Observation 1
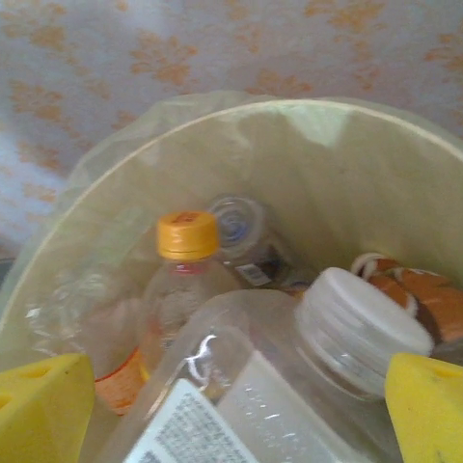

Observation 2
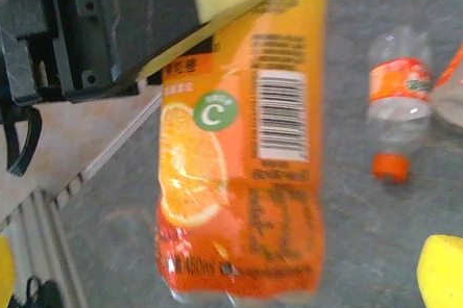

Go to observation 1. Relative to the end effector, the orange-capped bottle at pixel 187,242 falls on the left.
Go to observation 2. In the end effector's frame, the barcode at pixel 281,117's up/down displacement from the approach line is 0.1 centimetres up.
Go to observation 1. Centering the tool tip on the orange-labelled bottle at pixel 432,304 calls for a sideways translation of 8.4 centimetres right.
